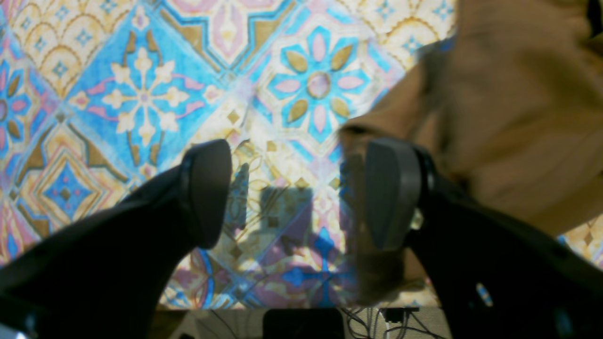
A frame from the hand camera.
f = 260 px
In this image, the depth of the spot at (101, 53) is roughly 176 millimetres.
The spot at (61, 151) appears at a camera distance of 182 millimetres.
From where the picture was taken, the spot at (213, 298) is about 182 millimetres away.
